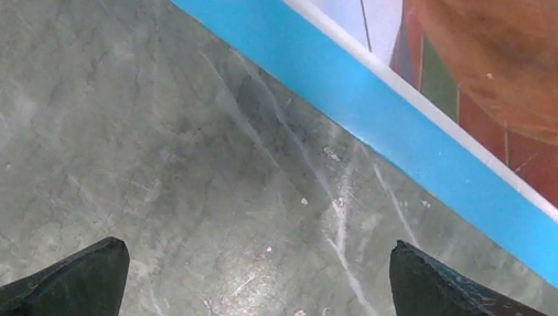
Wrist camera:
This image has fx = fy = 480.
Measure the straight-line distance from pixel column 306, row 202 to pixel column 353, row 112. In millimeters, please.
40 mm
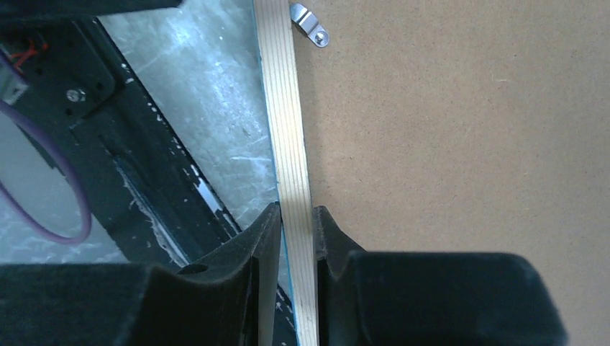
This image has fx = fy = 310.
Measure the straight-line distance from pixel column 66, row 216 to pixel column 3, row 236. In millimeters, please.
86 mm
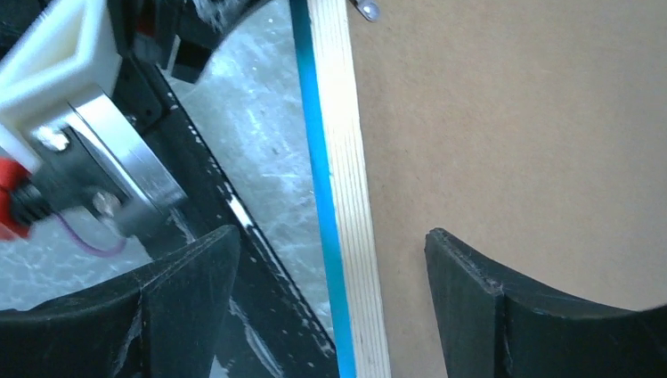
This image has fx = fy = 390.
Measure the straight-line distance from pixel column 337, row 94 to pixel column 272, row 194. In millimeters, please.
253 mm
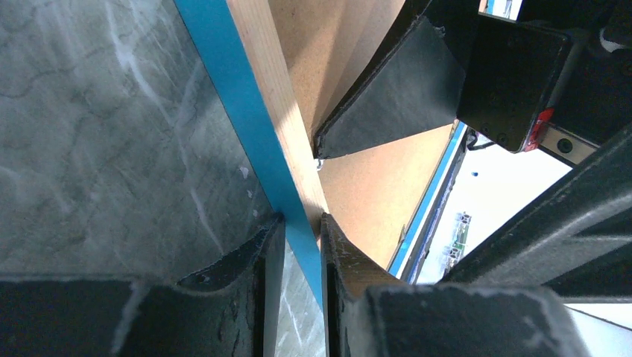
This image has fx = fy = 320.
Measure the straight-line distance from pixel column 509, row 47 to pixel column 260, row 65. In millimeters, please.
104 mm
